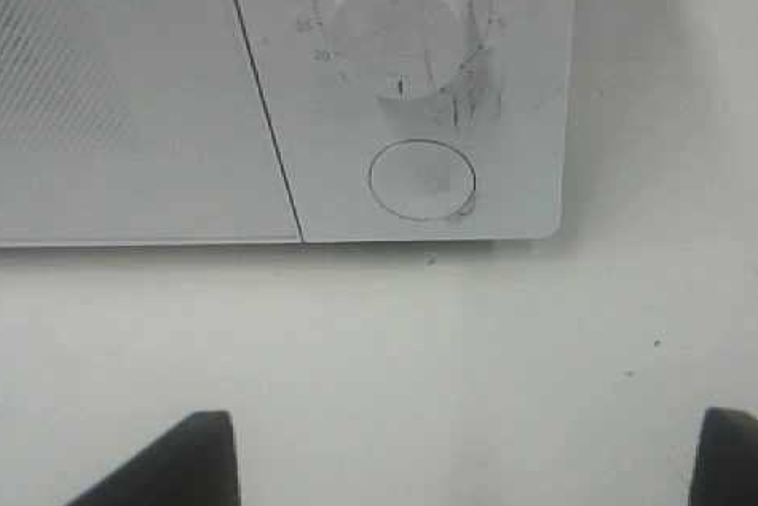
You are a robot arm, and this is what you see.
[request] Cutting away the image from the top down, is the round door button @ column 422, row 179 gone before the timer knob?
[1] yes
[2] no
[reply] [2] no
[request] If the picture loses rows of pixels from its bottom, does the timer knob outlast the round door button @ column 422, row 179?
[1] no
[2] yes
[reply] [2] yes
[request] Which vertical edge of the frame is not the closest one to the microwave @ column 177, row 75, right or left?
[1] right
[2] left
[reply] [1] right
